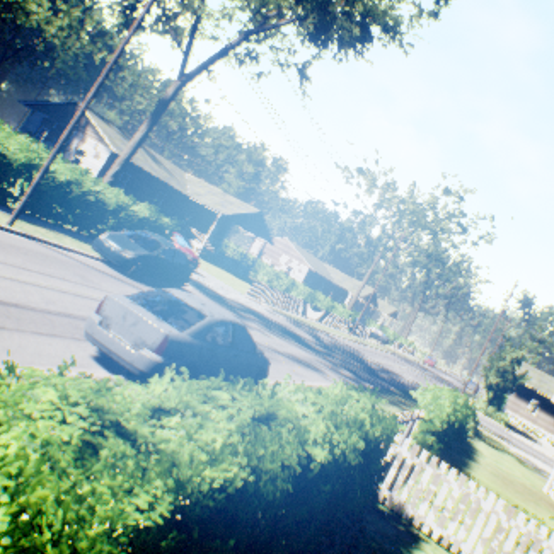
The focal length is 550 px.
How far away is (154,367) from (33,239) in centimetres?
1055

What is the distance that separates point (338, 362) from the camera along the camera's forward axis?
96.4 ft

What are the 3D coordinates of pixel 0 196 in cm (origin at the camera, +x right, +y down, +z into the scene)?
(-972, -301, 2058)

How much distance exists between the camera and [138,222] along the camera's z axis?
2689cm

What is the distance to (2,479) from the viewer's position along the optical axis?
8.27 ft

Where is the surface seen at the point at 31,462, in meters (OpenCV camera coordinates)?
(-1.11, 0.83, 2.79)

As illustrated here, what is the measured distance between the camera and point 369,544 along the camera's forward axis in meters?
8.68

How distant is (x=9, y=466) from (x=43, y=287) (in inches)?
449

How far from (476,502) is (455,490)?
1.30 feet

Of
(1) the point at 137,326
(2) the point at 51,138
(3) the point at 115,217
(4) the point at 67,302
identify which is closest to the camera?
(1) the point at 137,326

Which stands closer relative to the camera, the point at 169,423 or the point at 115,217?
the point at 169,423

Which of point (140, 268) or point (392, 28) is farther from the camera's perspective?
point (392, 28)

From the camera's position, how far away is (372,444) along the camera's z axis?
7708 mm

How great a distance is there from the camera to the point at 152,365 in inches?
379

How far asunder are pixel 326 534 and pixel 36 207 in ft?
61.3

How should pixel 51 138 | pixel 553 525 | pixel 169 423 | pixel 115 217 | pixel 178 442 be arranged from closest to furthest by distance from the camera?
pixel 178 442
pixel 169 423
pixel 553 525
pixel 115 217
pixel 51 138

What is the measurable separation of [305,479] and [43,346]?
5.72m

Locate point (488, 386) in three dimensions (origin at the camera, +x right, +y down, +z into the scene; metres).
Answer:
(19.04, 9.56, 48.21)

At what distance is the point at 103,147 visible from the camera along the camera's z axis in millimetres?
44225

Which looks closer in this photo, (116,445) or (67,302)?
(116,445)

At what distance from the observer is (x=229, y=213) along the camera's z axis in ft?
166

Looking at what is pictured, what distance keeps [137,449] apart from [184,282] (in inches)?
807

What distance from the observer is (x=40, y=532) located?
2.76m
